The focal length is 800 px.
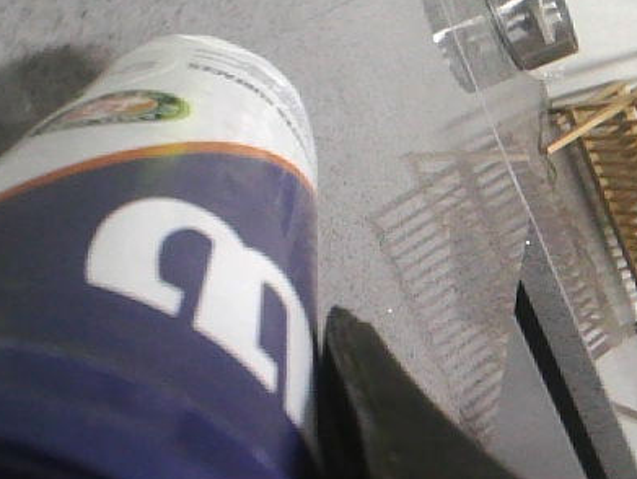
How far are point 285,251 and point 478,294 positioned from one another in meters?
0.519

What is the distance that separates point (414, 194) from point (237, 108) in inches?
16.00

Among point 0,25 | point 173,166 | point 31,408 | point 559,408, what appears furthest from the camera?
point 559,408

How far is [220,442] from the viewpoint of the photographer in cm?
7.9

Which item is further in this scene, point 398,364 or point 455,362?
point 455,362

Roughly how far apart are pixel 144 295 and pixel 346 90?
1.368 feet

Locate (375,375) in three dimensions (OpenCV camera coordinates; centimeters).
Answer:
(0.7, 1.7, 10.1)

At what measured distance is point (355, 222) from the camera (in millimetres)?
446

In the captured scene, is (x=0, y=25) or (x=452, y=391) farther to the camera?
(x=452, y=391)

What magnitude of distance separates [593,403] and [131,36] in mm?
816

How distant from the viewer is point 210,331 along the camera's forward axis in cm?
9.2

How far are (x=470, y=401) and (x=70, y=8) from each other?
1.185 feet

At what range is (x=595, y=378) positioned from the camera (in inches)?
37.41

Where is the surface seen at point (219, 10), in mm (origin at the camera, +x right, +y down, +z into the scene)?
(-47, -109, 373)

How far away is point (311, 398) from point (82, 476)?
37mm

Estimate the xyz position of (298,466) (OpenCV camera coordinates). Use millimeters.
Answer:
(-2, 24, 87)

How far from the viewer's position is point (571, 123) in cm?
126.3

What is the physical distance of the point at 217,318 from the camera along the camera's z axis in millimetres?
94

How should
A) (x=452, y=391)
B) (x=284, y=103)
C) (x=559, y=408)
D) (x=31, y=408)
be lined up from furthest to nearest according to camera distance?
(x=559, y=408), (x=452, y=391), (x=284, y=103), (x=31, y=408)

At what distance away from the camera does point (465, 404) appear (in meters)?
0.513

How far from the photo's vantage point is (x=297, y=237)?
0.424 feet

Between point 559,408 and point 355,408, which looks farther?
point 559,408

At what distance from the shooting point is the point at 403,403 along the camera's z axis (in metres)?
0.094
